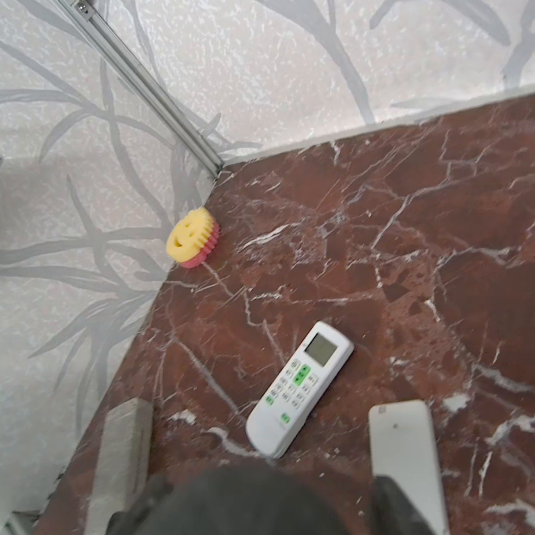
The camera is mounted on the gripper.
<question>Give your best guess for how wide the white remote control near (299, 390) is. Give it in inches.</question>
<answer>About 2.1in.</answer>
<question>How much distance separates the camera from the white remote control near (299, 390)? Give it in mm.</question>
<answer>About 428mm.</answer>
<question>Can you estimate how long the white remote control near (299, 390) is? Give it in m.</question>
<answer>About 0.150m.</answer>
